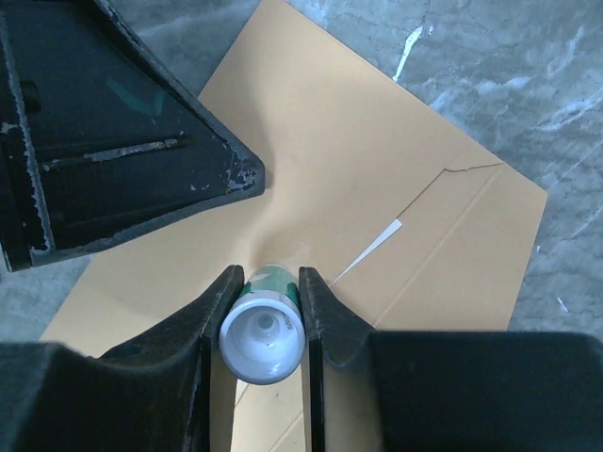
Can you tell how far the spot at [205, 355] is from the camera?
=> Looks like 0.080 m.
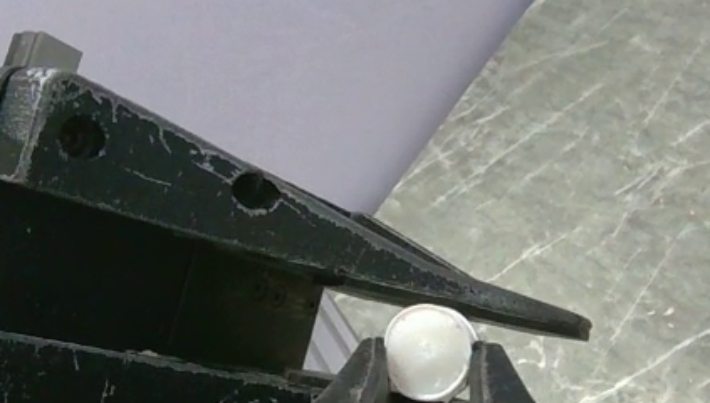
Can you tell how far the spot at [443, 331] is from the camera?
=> Looks like 0.140 m.
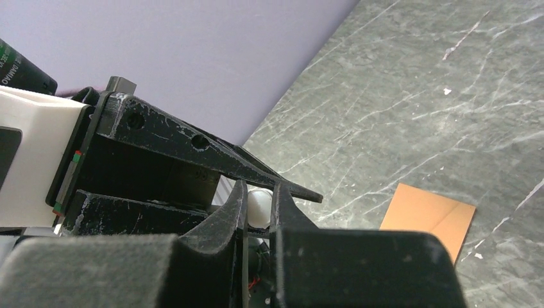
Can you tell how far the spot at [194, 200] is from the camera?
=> Looks like 0.182 m.
